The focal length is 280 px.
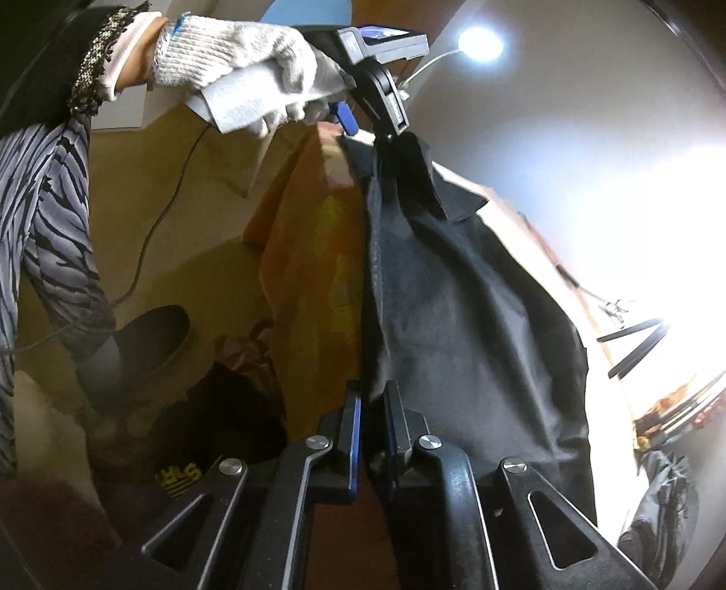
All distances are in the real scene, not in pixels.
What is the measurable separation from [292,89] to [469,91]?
4.178ft

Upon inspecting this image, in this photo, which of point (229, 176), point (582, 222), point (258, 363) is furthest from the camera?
point (229, 176)

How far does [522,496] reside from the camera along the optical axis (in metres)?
0.050

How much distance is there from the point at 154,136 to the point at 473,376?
1388 mm

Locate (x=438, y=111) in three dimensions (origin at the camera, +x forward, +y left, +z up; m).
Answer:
(1.154, -0.379, 1.028)

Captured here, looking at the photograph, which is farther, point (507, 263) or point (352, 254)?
point (507, 263)

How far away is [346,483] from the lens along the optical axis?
0.065 m

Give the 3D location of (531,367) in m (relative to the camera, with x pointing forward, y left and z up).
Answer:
(0.212, -0.145, -0.050)

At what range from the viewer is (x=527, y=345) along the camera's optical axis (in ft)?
0.740

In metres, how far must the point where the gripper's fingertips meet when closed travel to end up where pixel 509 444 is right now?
0.100

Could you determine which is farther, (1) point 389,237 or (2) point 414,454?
(1) point 389,237

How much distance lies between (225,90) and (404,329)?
209mm

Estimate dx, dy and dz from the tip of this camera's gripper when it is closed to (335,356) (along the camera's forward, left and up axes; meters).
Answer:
(0.049, 0.020, 0.007)

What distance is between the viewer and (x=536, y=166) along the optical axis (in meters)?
0.675

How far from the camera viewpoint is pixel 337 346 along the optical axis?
178 millimetres

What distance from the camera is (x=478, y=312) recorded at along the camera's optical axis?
209mm

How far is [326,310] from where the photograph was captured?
0.202 metres

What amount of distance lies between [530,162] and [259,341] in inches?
36.30

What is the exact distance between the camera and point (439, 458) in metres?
0.068

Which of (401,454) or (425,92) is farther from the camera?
(425,92)

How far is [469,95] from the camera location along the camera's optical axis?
94.4cm

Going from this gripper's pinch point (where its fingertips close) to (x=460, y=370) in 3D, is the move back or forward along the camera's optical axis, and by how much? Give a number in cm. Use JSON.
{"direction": "forward", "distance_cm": 4.1}

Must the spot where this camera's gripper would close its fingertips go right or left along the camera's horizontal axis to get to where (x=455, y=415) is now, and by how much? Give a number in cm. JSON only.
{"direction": "right", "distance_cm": 5.0}

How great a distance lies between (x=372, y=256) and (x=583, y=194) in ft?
2.426

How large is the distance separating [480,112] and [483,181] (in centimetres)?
36.8

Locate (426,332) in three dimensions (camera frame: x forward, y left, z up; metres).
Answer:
(0.178, -0.040, -0.014)

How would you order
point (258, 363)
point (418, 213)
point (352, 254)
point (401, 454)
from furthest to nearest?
point (258, 363) > point (418, 213) > point (352, 254) > point (401, 454)
